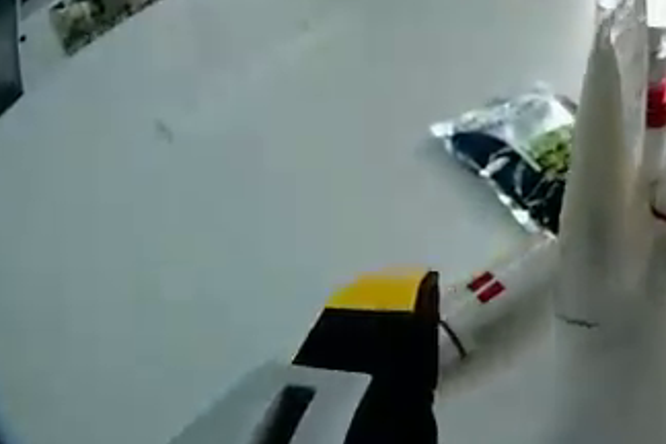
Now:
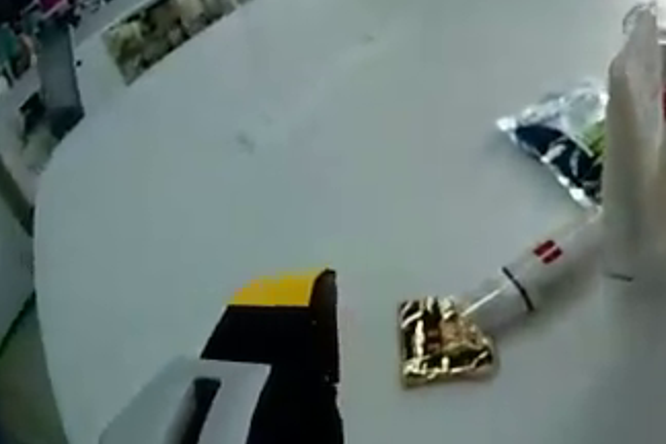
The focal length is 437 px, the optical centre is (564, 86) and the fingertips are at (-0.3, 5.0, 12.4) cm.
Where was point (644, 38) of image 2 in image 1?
[635, 17]
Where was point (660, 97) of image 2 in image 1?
[644, 96]
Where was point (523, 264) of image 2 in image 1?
[453, 301]
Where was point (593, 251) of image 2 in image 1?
[543, 285]
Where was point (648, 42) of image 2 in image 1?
[638, 23]
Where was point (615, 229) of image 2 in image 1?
[575, 255]
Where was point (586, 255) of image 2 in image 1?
[535, 290]
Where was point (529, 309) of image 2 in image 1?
[462, 355]
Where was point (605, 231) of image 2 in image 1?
[561, 258]
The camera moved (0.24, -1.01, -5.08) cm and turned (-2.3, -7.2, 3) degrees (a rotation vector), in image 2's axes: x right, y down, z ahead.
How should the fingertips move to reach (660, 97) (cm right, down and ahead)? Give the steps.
Match in image 1: (644, 96)
Lens distortion: small
Corrected for the turn = (644, 96) rotated by (2.3, 7.2, -3) degrees = (702, 73)
Parallax in x = 702 - 660 = 42 px
Pixels from centre = 702 - 564 = 138 px
Depth = (focal length * move right - pixels from centre * move ahead) / parallax = (437 * 0.24 - 138 * (-5.08)) / 42 = (104.88 - (-701.04)) / 42 = 805.92 / 42 = 19.2 cm
Right of the camera = (x - centre x) * depth / focal length = (660 - 564) * 19.2 / 437 = 4.2 cm
Down from the camera = (y - centre y) * depth / focal length = (97 - 86) * 19.2 / 437 = 0.5 cm
Offset = (right, down, depth) - fingertips = (4.2, 0.5, 19.2) - (-0.3, 5.0, 12.4) = (4.5, -4.5, 6.8) cm
Is that point where the fingertips would close? no
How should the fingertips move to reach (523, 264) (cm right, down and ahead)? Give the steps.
Match in image 1: (453, 301)
Lens distortion: too large to triangulate
Depth by eye: about 25.5 cm
Right of the camera: about -2.6 cm
Down from the camera: about 11.1 cm
Offset = (right, down, depth) - fingertips = (-2.6, 11.1, 25.5) - (-0.3, 5.0, 12.4) = (-2.3, 6.1, 13.1) cm
Is that point where the fingertips would close? no
